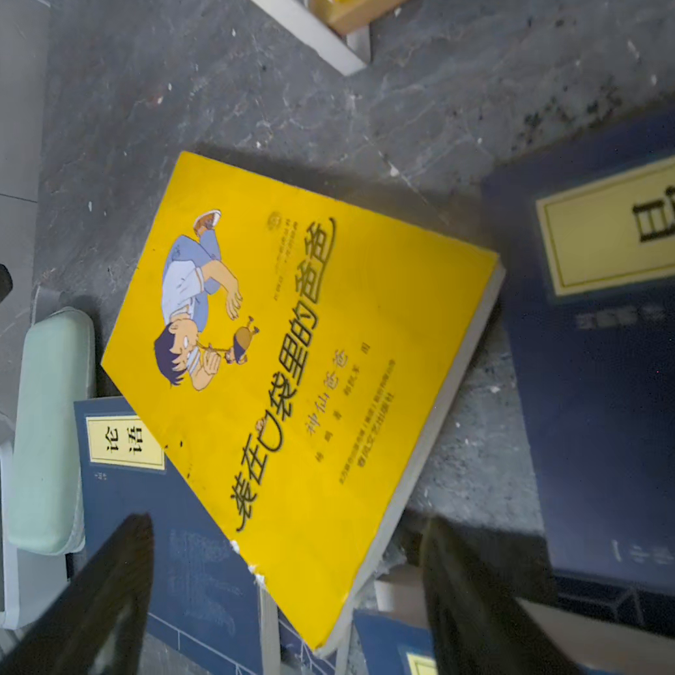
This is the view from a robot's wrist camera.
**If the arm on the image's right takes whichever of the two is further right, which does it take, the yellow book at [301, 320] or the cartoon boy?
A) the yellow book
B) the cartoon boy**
A)

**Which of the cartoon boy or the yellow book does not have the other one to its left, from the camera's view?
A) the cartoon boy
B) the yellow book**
A)

